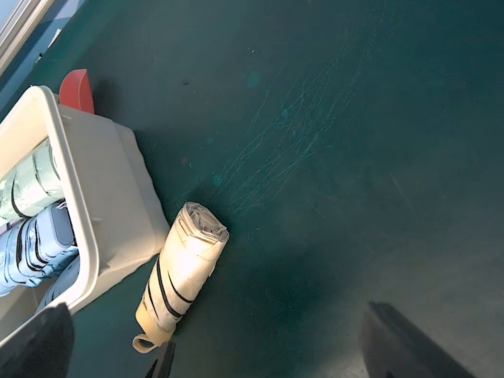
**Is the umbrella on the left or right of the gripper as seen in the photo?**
left

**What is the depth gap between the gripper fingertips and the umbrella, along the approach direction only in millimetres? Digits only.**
199

